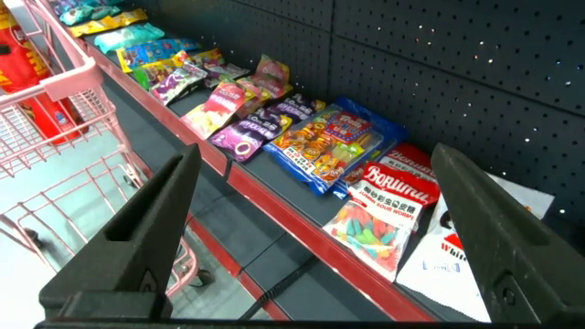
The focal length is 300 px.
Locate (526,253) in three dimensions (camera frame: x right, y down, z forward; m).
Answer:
(0.057, 0.022, 0.074)

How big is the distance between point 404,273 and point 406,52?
36.9cm

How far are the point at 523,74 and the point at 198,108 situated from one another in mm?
615

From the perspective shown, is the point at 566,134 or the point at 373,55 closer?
the point at 566,134

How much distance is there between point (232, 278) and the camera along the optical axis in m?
0.92

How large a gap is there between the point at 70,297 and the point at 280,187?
475 mm

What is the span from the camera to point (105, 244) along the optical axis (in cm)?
7.5

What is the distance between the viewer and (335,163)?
0.53 meters

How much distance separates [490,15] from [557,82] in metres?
0.13

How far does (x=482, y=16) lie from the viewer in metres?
0.42

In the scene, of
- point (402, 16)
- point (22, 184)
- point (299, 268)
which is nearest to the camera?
point (402, 16)

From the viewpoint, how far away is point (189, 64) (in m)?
0.81

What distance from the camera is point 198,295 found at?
90.0cm

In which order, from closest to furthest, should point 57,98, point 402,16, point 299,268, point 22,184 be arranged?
1. point 57,98
2. point 402,16
3. point 299,268
4. point 22,184

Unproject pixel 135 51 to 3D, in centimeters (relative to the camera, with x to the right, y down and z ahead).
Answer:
(-45.9, -33.4, 87.5)

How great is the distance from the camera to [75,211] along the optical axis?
3.551ft

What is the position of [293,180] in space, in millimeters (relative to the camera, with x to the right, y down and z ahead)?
(2, 27, 546)

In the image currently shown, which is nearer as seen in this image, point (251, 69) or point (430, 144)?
point (430, 144)

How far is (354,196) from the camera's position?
50.3 centimetres

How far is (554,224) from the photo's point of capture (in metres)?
0.48

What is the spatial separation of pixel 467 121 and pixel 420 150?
0.10 m

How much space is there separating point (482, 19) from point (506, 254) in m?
0.47

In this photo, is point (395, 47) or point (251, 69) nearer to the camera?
point (395, 47)
